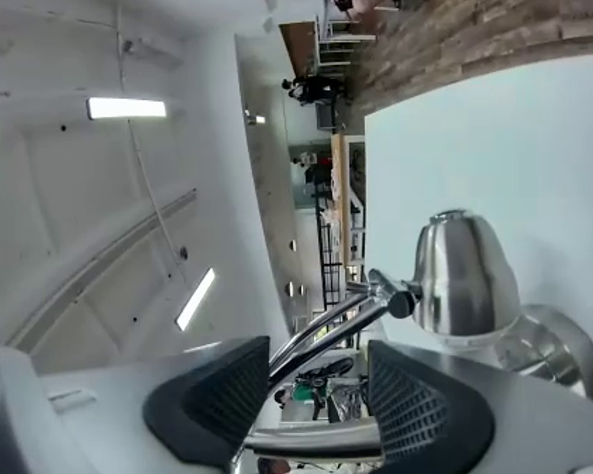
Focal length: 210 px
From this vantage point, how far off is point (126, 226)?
242.4 cm
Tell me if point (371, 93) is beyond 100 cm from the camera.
Yes
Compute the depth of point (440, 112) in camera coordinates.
23.7 cm
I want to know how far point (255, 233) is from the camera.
450.7 cm
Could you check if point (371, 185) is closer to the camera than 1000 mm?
Yes
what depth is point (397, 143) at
41.4 cm
